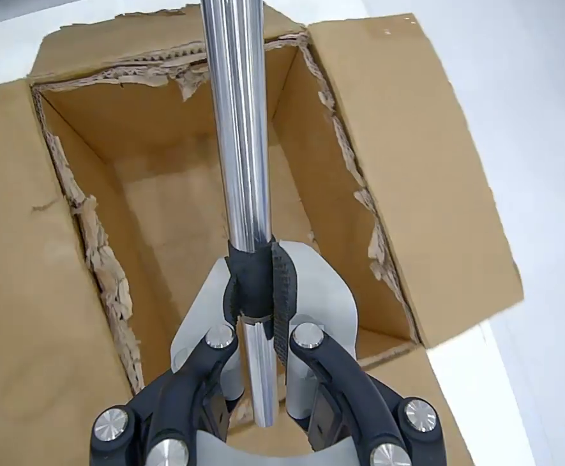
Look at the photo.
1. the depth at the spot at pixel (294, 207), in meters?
About 0.423 m
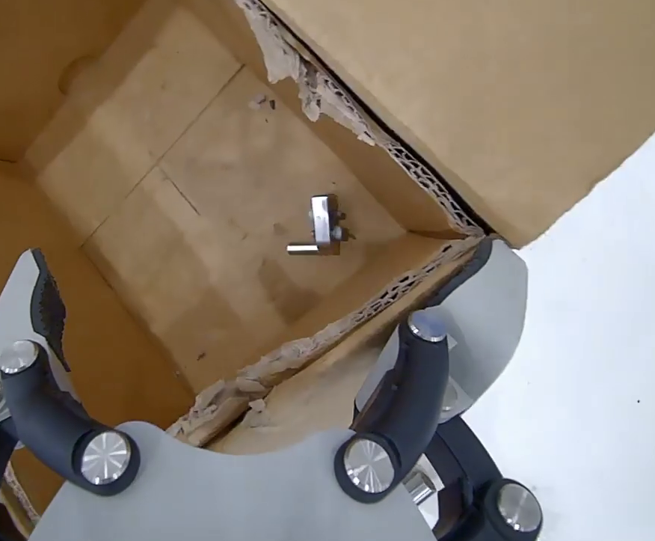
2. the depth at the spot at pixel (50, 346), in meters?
About 0.077 m
